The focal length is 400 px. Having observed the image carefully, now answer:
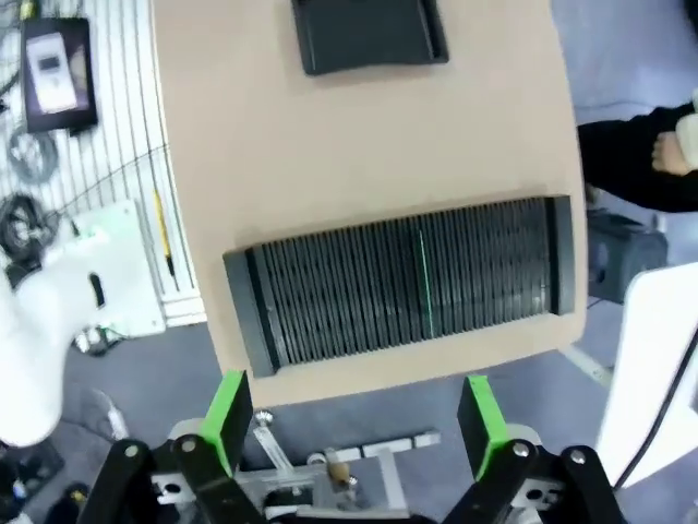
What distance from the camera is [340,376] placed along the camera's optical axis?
57.0cm

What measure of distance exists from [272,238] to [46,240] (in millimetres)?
481

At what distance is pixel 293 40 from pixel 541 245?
45.2 cm

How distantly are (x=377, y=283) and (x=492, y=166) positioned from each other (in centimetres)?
23.4

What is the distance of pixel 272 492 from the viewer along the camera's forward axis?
1.502 meters

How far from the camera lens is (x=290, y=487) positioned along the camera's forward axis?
151.3cm

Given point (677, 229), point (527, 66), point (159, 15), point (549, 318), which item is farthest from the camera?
point (677, 229)

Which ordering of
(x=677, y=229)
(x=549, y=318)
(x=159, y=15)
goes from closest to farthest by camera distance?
1. (x=159, y=15)
2. (x=549, y=318)
3. (x=677, y=229)

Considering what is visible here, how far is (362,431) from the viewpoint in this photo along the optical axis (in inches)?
64.60

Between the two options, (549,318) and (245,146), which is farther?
(549,318)

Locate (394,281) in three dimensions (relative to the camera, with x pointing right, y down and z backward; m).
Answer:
(0.062, 0.013, -0.520)

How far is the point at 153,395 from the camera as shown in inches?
59.60

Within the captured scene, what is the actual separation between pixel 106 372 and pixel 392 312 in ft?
5.036

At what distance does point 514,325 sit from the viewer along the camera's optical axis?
1.885ft

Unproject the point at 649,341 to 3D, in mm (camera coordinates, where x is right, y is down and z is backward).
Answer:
(624, 144, -628)

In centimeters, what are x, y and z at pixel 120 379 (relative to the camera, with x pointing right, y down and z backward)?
(-101.2, 47.8, -148.5)

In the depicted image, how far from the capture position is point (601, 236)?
120.0 cm

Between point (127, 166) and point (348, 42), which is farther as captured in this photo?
point (127, 166)

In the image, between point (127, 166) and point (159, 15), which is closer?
point (159, 15)

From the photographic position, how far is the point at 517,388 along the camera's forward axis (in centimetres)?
167.3

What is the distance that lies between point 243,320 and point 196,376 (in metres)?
1.188

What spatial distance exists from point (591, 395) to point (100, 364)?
2.443 metres

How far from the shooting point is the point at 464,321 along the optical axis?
542 mm
